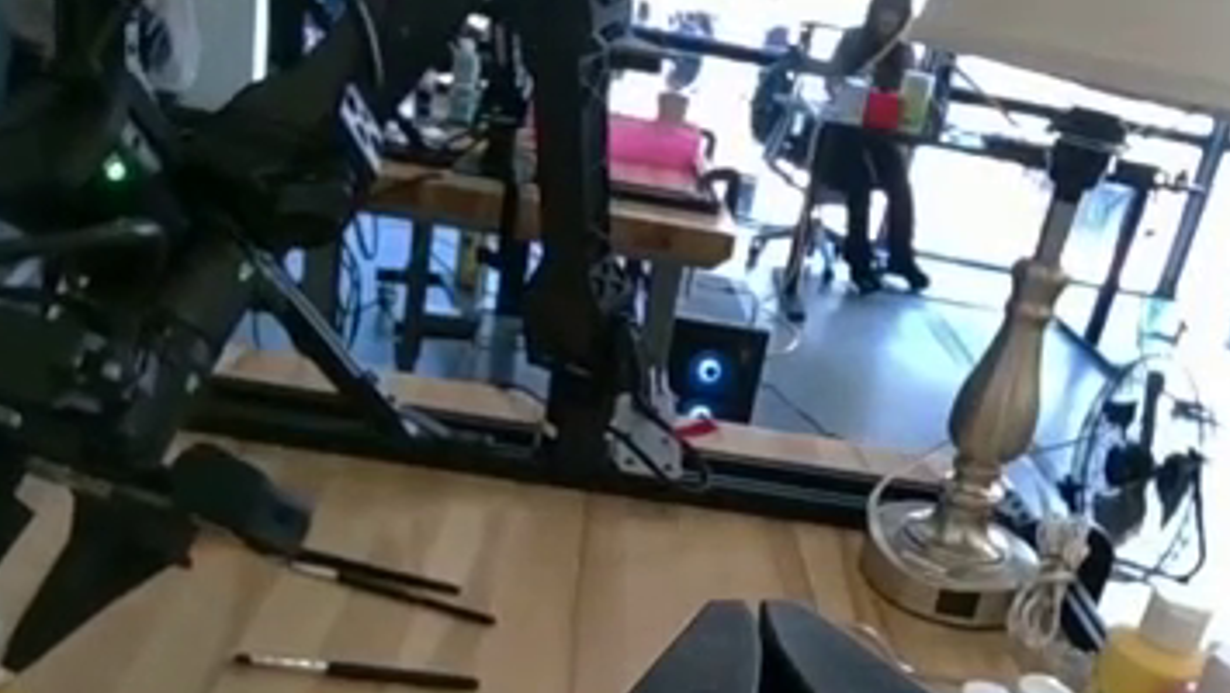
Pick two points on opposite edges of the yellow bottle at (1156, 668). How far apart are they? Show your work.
True span ≈ 3.7 cm
Edge pixels: (1115, 631), (1180, 689)
Span in the image = sqrt((1180 - 1115)^2 + (689 - 631)^2) = 87 px
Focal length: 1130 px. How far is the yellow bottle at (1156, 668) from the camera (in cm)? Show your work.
Distance from the camera = focal length * true span / span in the image = 1130 * 3.7 / 87 = 48.1 cm
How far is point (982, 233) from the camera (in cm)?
471.0
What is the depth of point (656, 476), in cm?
87.7
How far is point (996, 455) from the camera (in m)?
0.781
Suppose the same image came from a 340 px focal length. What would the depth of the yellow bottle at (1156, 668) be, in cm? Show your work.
Distance from the camera = focal length * true span / span in the image = 340 * 3.7 / 87 = 14.5 cm
